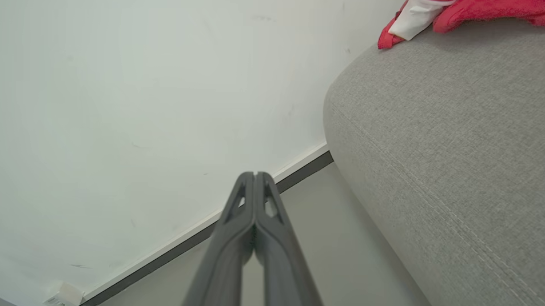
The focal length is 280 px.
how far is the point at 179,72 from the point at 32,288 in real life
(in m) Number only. 0.931
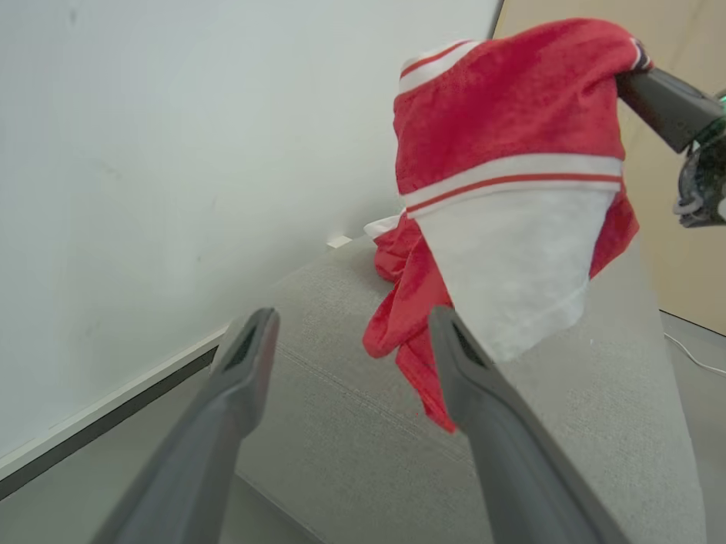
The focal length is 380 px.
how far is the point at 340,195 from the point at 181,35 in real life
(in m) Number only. 0.543
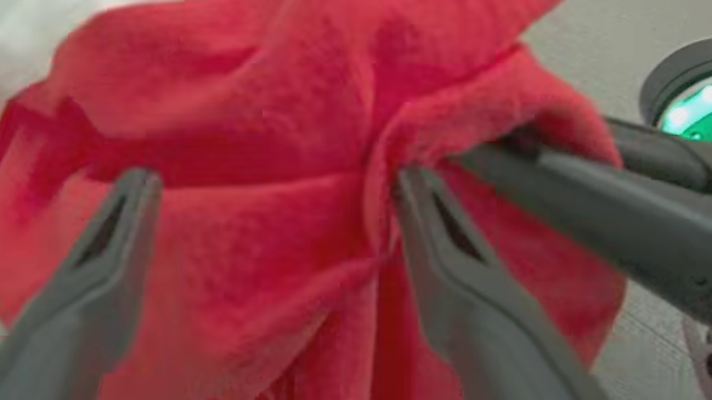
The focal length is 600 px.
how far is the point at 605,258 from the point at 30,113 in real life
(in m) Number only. 0.140
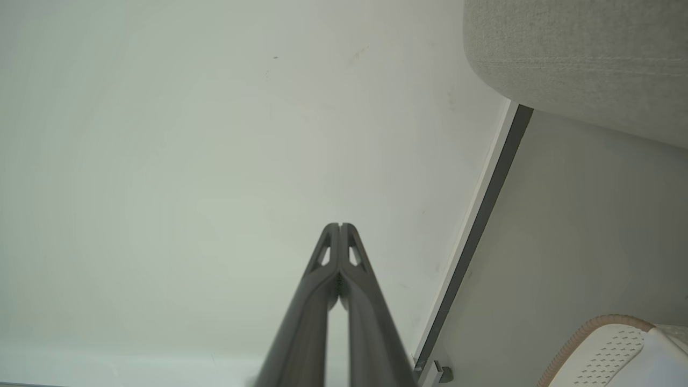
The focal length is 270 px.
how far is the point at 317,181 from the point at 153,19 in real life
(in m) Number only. 0.453
